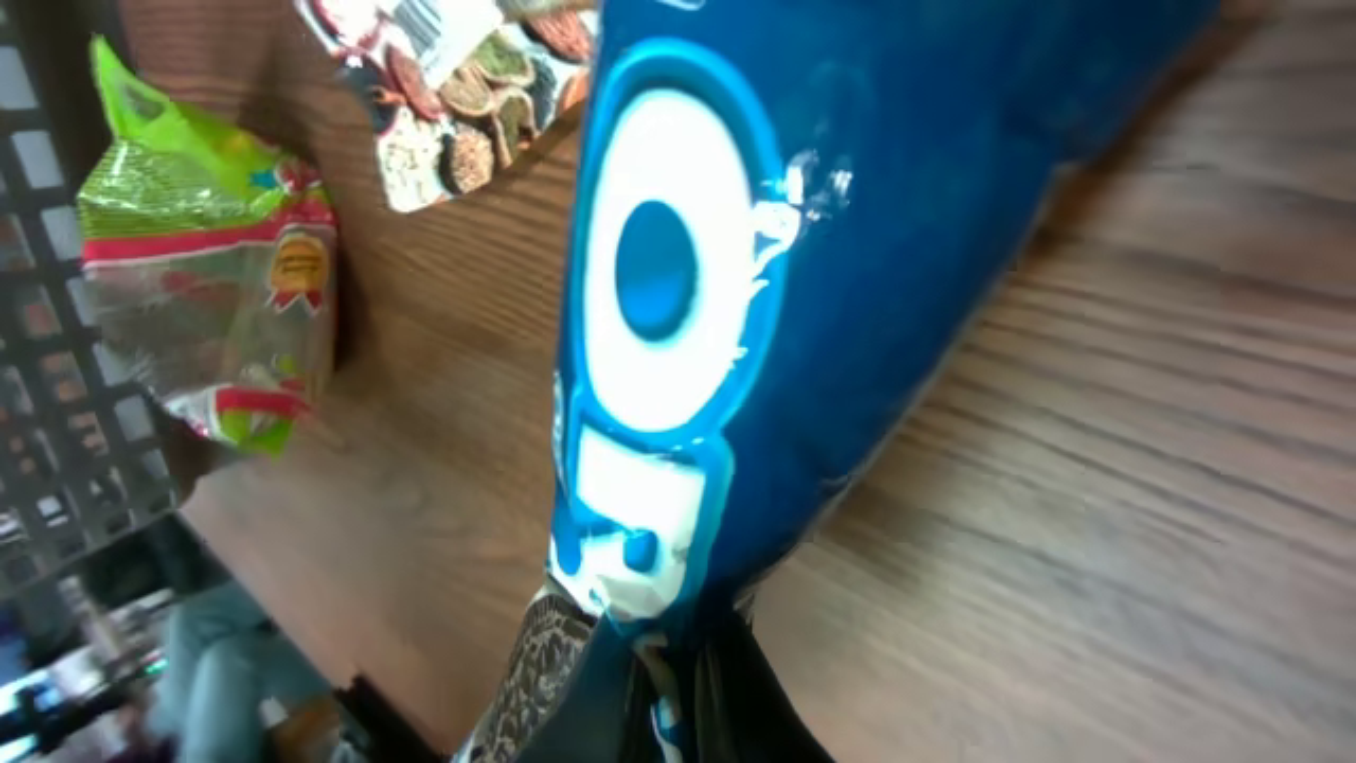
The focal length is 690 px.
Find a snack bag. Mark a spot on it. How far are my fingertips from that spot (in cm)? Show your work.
Where the fingertips would meet: pixel (670, 631), depth: about 9.5 cm
Snack bag: pixel (204, 204), depth: about 25.3 cm
Forward = object depth - fingertip depth = 25.3 - 9.5 = 15.8 cm
Right of the fingertips: about -17.3 cm
Down from the fingertips: about -10.0 cm
Straight-line distance = sqrt(forward^2 + right^2 + down^2) = sqrt(15.8^2 + (-17.3)^2 + (-10.0)^2) = 25.5 cm
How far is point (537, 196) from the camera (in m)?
0.188
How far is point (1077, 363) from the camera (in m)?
0.116
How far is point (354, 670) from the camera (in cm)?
45.5
